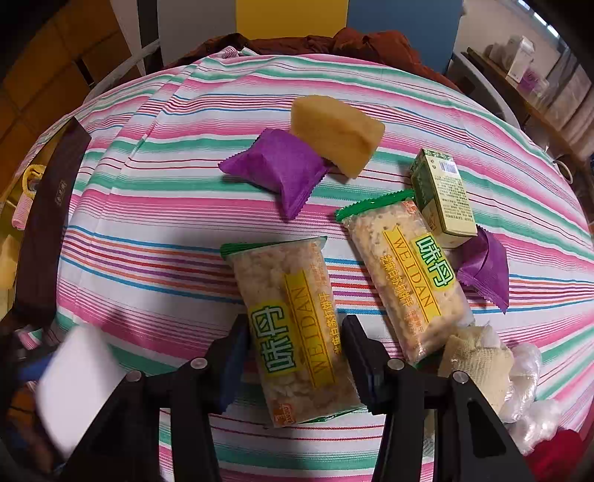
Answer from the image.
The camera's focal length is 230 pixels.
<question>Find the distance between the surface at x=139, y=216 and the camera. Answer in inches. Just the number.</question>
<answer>5.7</answer>
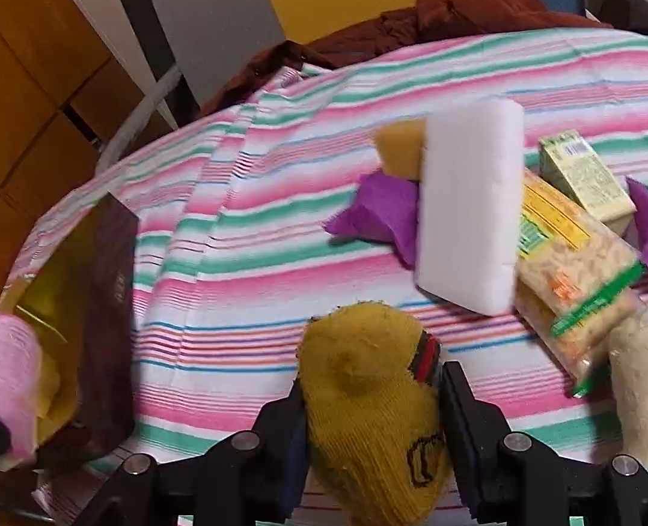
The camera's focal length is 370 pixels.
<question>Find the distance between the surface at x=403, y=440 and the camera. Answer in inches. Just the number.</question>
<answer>3.1</answer>
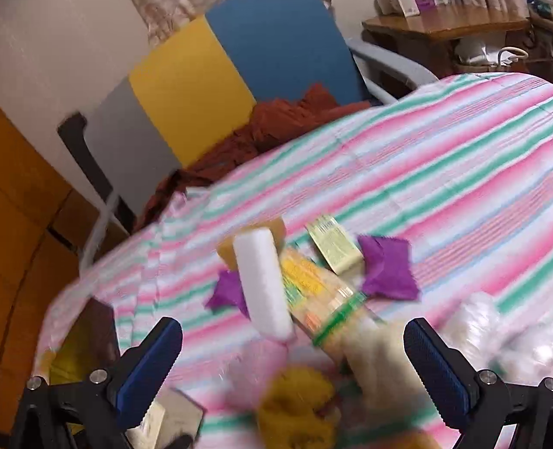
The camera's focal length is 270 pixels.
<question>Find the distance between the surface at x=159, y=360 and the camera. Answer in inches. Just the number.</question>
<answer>3.2</answer>
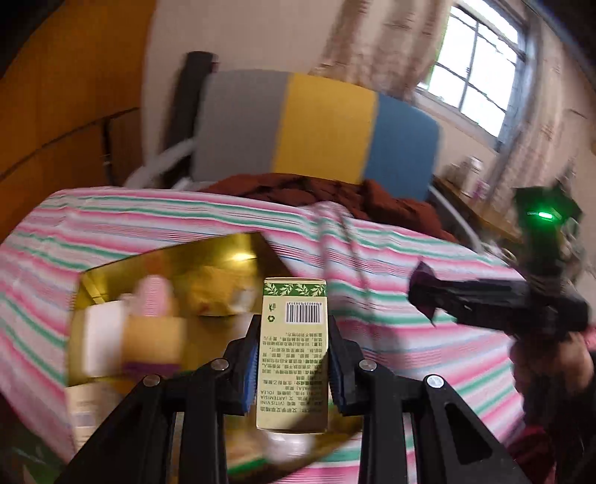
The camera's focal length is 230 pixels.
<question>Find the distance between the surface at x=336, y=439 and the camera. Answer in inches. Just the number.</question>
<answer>6.5</answer>
